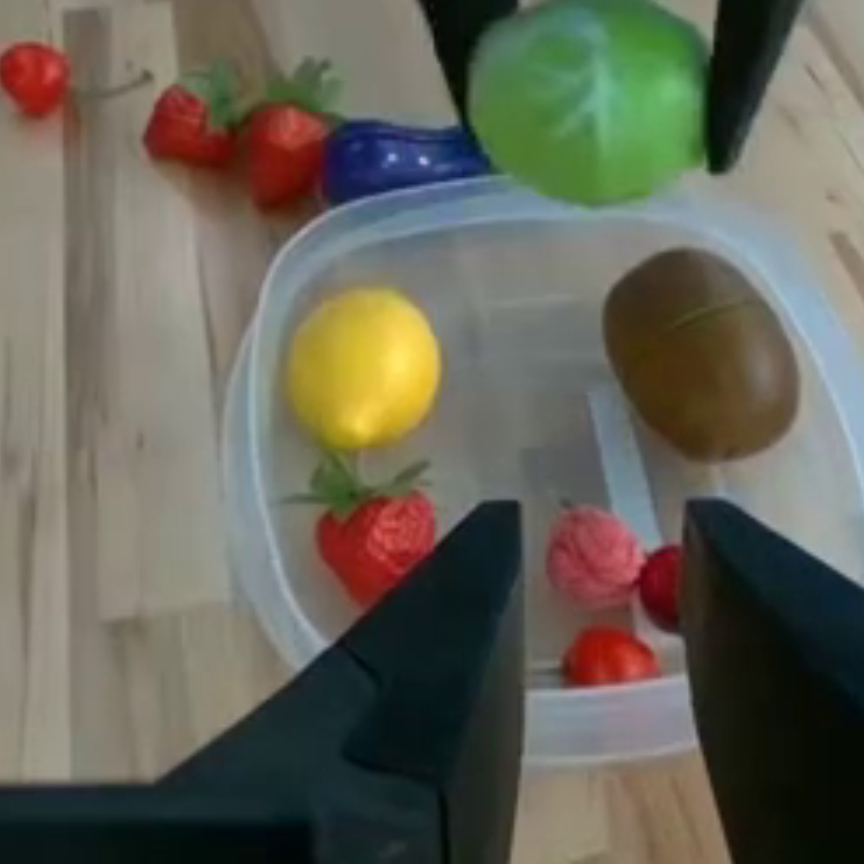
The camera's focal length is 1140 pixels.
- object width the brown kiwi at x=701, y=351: 49 mm
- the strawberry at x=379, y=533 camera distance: 310 mm
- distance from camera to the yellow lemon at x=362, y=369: 323 mm
